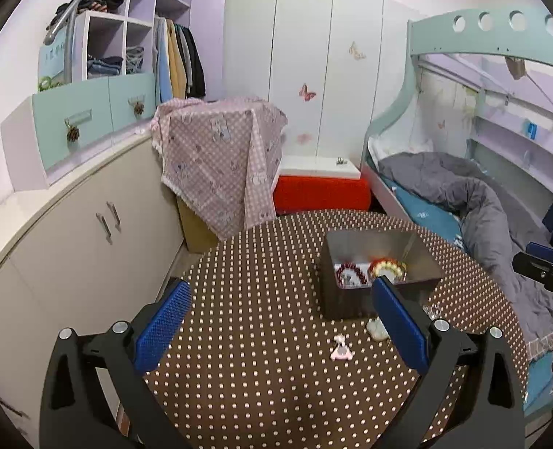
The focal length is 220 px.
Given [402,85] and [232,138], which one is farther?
[402,85]

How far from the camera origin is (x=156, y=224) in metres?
0.942

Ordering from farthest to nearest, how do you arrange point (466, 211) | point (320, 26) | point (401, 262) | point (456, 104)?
point (456, 104) → point (320, 26) → point (466, 211) → point (401, 262)

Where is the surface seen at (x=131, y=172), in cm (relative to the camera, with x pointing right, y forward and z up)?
(-55.1, 71.1, 19.1)

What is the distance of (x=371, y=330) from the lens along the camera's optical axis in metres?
0.223

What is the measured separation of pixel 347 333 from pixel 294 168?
1296 millimetres

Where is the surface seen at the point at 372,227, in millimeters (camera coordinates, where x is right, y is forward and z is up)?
(179, 393, -7)

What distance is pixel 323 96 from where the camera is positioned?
4.577 ft

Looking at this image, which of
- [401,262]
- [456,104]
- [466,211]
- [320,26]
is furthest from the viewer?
[456,104]

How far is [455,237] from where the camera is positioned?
2.642 feet

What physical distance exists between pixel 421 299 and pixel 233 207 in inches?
36.19

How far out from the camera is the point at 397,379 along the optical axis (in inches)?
6.80

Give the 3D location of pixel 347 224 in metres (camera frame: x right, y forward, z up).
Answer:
(0.131, 0.403, 0.000)

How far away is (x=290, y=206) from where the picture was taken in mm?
1519

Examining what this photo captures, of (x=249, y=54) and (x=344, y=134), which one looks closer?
(x=249, y=54)

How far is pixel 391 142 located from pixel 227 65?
1361mm

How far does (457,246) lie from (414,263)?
0.772 meters

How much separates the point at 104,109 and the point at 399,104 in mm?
1827

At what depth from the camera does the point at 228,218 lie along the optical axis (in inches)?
42.39

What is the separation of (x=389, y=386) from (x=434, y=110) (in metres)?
2.000

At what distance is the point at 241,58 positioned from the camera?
1.233m

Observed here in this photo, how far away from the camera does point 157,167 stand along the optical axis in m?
0.898

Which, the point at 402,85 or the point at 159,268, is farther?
the point at 402,85
